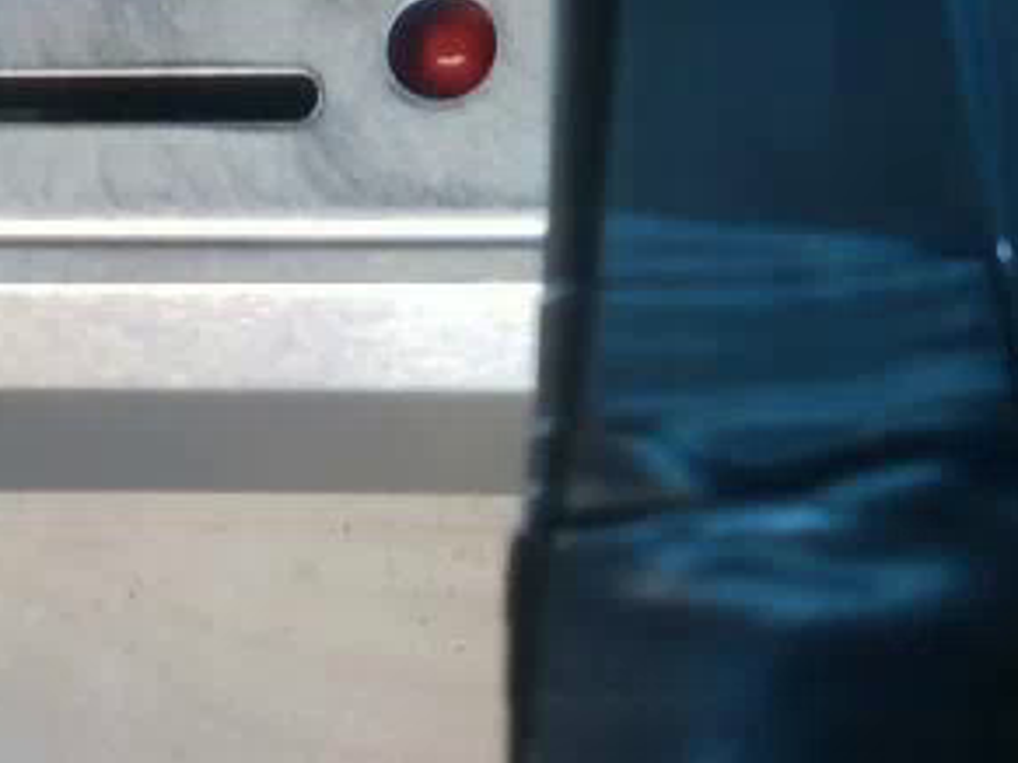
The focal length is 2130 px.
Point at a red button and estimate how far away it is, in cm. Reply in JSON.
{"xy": [442, 43], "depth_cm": 20.8}
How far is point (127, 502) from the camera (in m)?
0.263
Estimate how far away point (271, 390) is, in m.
0.211
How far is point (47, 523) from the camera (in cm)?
26.4
